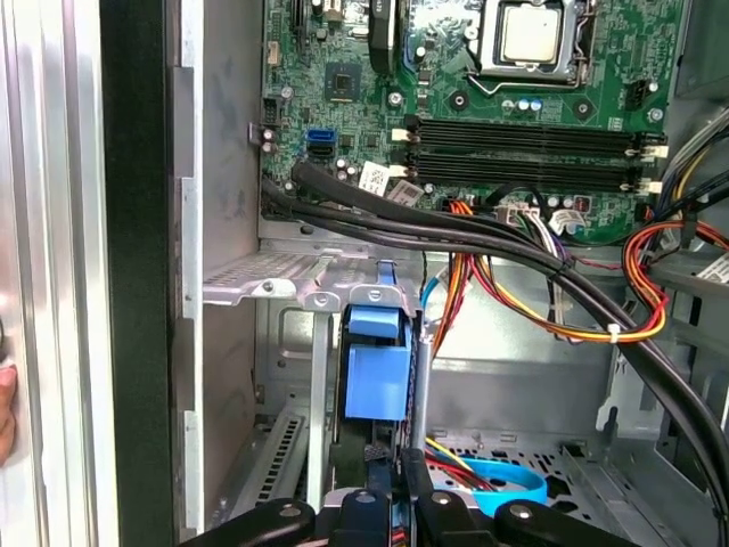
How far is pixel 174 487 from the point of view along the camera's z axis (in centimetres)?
15.0

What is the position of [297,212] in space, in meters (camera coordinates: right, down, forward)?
(-0.035, -0.035, 0.236)

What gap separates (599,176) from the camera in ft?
0.893

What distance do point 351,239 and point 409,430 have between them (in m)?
0.153

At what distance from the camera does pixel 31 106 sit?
0.301 m

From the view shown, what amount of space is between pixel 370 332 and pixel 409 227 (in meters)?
0.080

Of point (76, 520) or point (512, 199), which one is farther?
point (76, 520)

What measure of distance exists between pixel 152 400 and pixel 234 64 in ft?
0.568

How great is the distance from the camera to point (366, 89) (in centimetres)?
27.3

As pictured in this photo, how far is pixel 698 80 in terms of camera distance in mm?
258

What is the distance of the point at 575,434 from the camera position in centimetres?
32.3

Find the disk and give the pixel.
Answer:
(378, 364)

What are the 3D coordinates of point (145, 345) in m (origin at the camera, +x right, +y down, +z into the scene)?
(-0.068, 0.021, 0.140)

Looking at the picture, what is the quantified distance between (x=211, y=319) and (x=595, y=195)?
0.238 m

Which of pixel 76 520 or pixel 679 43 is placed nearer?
pixel 679 43

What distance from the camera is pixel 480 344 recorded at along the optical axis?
0.315m

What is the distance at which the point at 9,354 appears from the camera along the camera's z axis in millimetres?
332

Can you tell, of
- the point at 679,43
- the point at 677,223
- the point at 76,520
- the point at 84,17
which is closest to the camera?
the point at 677,223
